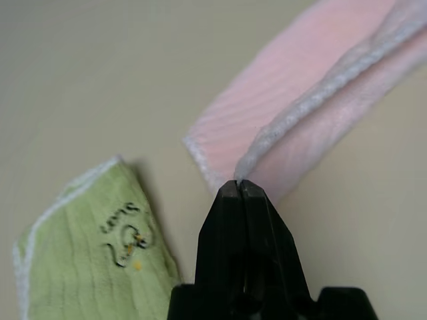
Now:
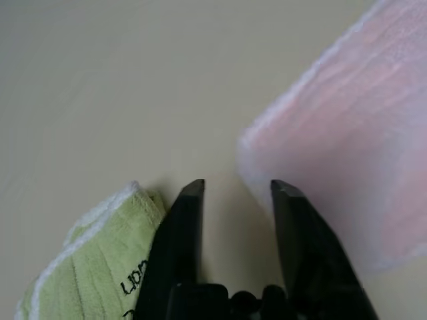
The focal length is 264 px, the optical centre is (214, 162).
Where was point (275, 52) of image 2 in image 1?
[233, 73]
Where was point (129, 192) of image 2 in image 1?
[115, 160]
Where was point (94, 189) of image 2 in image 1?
[81, 163]
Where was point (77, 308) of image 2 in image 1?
[67, 241]
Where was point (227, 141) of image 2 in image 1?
[190, 133]
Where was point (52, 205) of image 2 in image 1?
[41, 174]
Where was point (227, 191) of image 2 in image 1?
[186, 170]
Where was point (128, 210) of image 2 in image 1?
[112, 173]
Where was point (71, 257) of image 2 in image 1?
[64, 207]
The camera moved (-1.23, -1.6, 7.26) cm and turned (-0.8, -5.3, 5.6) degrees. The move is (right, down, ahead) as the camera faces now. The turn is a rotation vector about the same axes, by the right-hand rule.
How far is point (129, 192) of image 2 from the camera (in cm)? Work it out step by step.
In image 1: (115, 160)
Lens distortion: small
Corrected for the turn = (115, 160) rotated by (0.8, 5.3, -5.6) degrees = (142, 165)
Parallax in y = 165 - 192 = -27 px
Pixels from centre = 165 - 162 = 3 px
Depth = (focal length × move down - pixels from centre × move ahead) / parallax = (264 × (-1.6) - 3 × 7.26) / (-27) = (-422.4 - 21.78) / (-27) = -444.18 / (-27) = 16.5 cm
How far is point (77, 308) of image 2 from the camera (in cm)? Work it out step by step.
In image 1: (67, 241)
Lens distortion: small
Corrected for the turn = (67, 241) rotated by (0.8, 5.3, -5.6) degrees = (106, 246)
Parallax in y = 246 - 308 = -62 px
Pixels from centre = 246 - 162 = 84 px
Depth = (focal length × move down - pixels from centre × move ahead) / parallax = (264 × (-1.6) - 84 × 7.26) / (-62) = (-422.4 - 609.84) / (-62) = -1032.24 / (-62) = 16.6 cm
